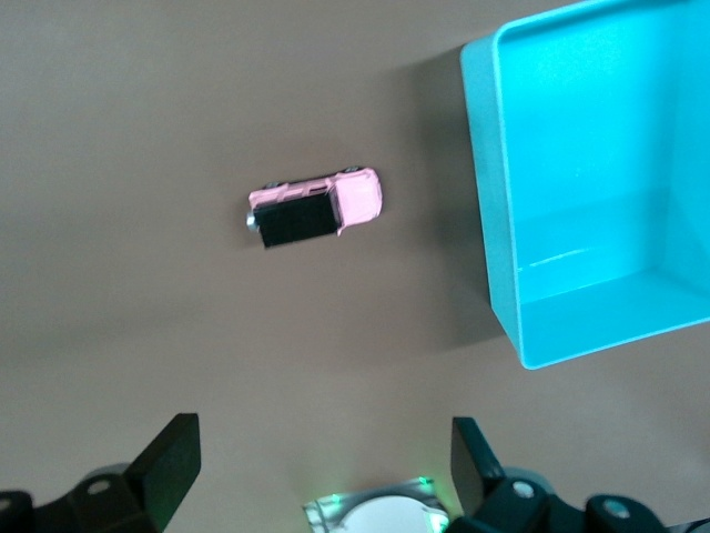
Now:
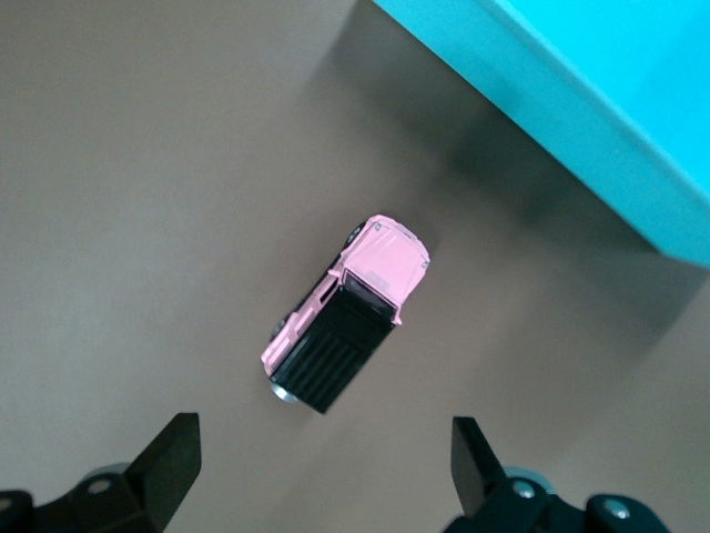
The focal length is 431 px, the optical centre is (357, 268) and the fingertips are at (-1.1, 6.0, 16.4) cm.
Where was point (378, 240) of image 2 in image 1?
[361, 184]
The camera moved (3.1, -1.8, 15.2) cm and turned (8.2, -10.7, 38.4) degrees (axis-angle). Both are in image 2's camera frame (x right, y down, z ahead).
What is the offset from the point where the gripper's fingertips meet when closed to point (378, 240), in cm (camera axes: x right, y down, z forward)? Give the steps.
Match in image 1: (361, 184)
Lens distortion: small, but there's too little parallax to triangulate reliably
Depth by eye ~ 26.9 cm
Right of the camera = (x - centre x) * depth / focal length = (378 - 357) * 26.9 / 431 = 1.3 cm
Down from the camera = (y - centre y) * depth / focal length = (240 - 268) * 26.9 / 431 = -1.7 cm
Offset = (right, down, depth) - fingertips = (1.3, -1.7, 26.9) - (-1.1, 6.0, 16.4) = (2.4, -7.7, 10.5) cm
Between the fingers? no
